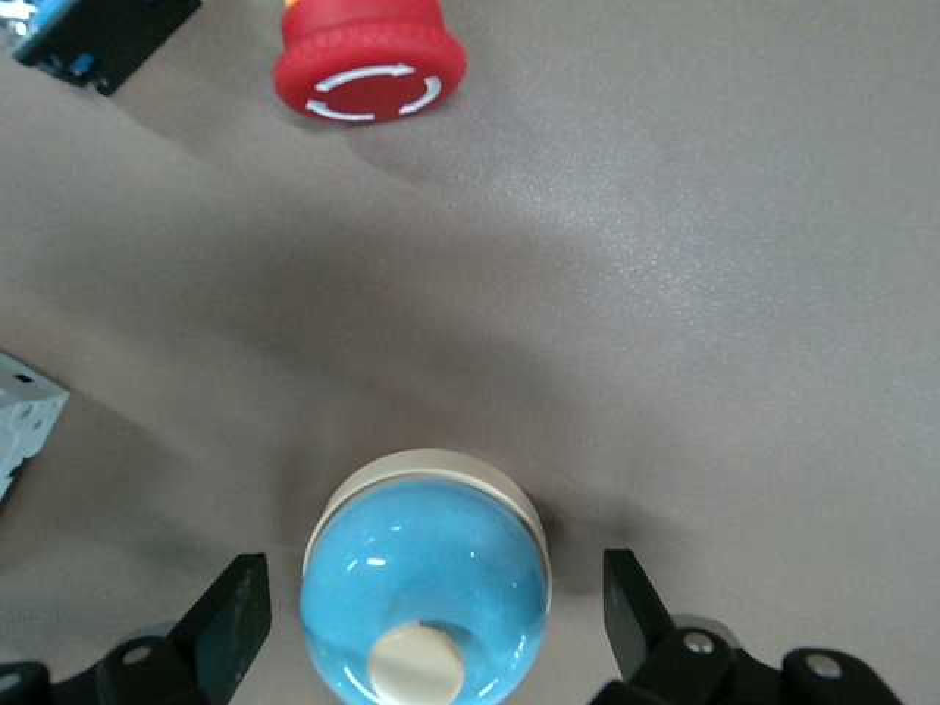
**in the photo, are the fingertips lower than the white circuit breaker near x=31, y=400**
Yes.

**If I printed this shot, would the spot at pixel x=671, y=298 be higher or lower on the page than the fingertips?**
In the shot, the spot at pixel x=671, y=298 appears higher than the fingertips.

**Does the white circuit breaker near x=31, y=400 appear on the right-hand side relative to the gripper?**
No.

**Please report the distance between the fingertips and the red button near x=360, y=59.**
It measures 5.1 inches.

